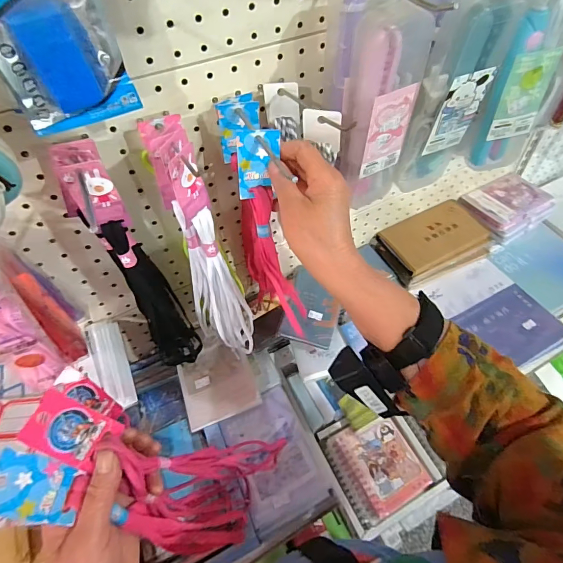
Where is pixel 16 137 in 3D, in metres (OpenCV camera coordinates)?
(-0.220, -0.122, 0.315)

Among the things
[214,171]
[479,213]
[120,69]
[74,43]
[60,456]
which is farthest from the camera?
[479,213]

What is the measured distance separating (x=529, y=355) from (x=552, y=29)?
481 mm

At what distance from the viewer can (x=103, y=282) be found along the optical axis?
475 millimetres

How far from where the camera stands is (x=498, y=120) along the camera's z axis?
39.0 cm

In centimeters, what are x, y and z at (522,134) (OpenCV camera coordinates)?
(27.4, -16.9, 41.2)

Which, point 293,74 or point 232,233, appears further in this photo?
point 232,233

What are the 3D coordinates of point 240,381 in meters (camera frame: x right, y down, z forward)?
(-0.057, 0.136, 0.562)

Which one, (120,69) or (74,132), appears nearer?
(120,69)

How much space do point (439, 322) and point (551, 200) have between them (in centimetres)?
56.3

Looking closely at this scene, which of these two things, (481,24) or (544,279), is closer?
(481,24)

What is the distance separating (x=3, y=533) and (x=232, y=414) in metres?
0.253

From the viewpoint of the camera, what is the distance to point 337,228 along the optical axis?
31.8 centimetres

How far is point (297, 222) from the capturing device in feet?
1.030

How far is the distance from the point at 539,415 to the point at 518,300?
0.406m

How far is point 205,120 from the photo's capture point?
0.377 m

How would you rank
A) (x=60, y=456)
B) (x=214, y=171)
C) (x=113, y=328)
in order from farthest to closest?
(x=113, y=328)
(x=214, y=171)
(x=60, y=456)

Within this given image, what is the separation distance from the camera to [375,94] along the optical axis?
32.9cm

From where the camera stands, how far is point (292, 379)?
0.607 meters

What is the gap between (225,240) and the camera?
1.710ft

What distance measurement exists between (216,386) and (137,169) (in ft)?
1.055

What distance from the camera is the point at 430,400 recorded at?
1.085 feet

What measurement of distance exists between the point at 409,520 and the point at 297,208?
2.239ft
